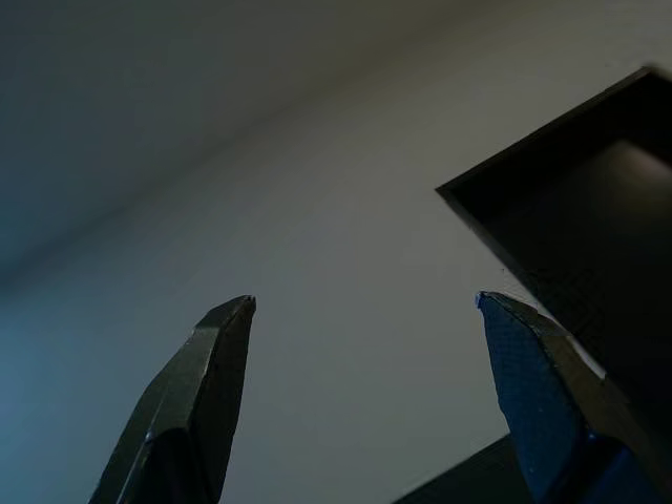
the spot at pixel (198, 396) depth value ... 8 cm
